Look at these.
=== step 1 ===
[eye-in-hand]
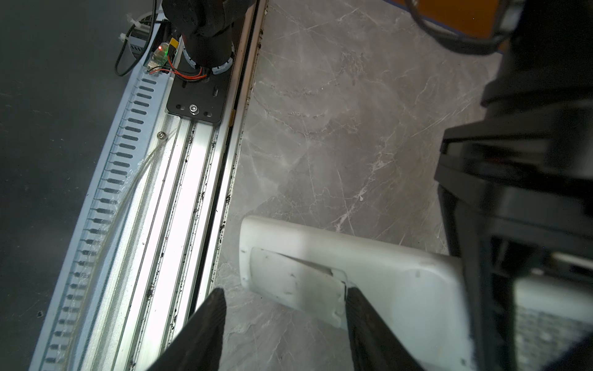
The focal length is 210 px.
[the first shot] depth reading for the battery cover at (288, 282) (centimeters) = 11.7
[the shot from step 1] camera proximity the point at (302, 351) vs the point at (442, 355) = point at (442, 355)
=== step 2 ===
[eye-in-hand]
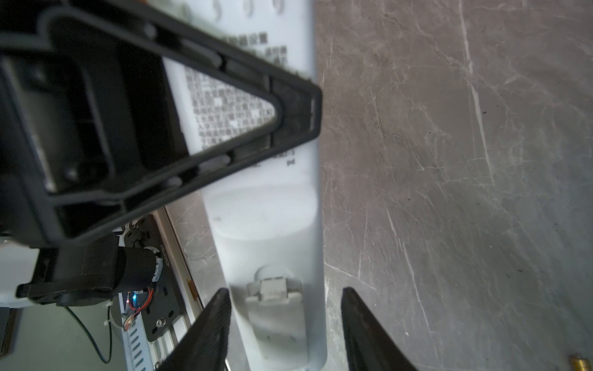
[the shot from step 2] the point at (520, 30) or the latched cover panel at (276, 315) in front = latched cover panel at (276, 315)
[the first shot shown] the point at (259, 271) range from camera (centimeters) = 12.7
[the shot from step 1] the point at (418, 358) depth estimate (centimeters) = 9.6
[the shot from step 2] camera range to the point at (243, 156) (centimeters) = 6.7
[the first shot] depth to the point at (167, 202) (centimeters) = 26.0
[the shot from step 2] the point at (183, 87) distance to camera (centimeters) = 6.5
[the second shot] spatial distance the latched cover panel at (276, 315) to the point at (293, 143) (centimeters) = 7.3
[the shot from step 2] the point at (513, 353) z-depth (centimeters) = 18.8
